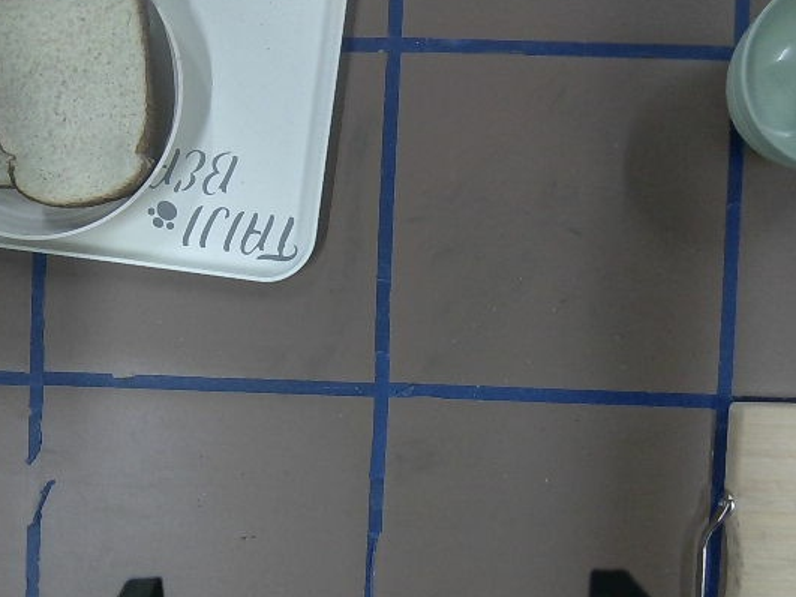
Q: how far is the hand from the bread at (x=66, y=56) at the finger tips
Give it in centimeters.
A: 42.0cm
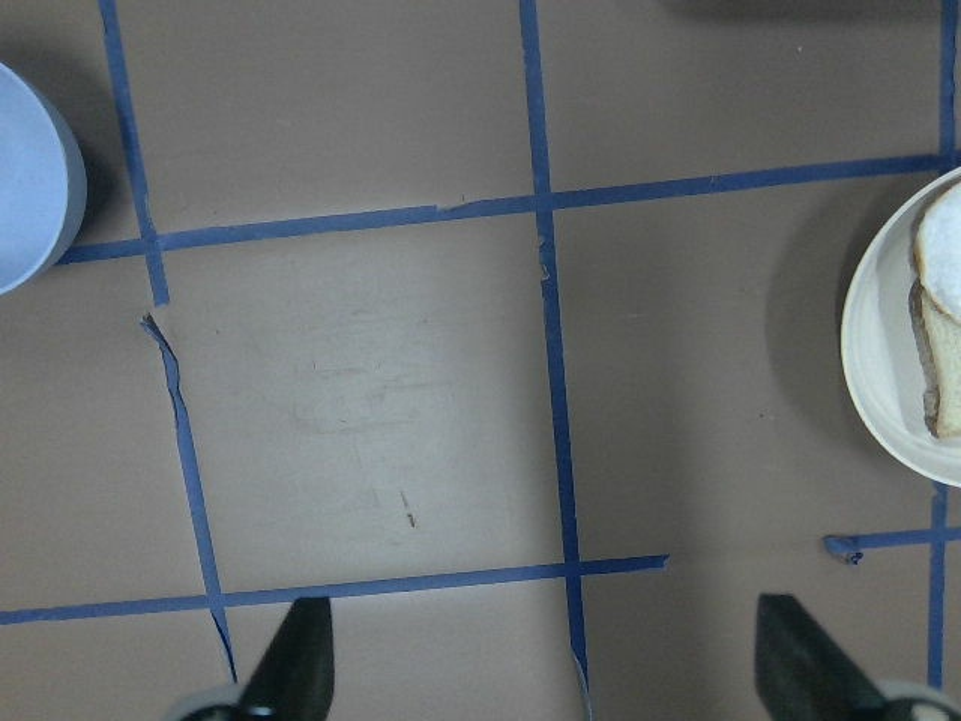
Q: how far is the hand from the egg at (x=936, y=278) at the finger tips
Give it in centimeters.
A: 36.2cm
